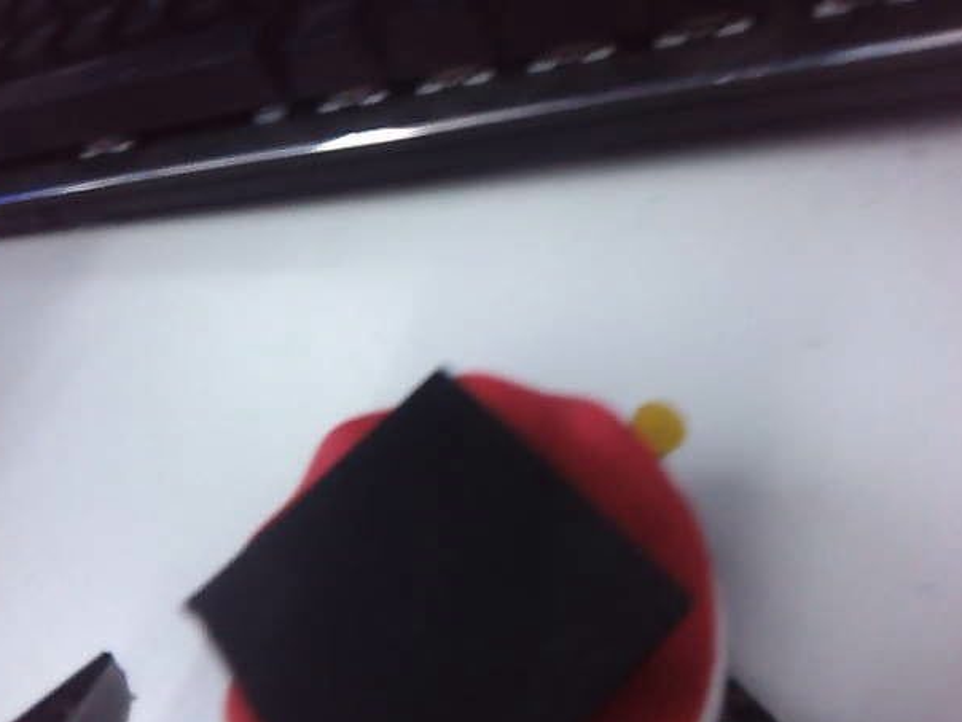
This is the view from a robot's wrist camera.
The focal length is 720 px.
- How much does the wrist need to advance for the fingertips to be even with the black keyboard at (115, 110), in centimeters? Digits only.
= 11.7
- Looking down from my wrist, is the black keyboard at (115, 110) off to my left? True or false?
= true
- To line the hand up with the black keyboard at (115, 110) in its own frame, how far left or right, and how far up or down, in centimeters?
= left: 7.8, then up: 4.6
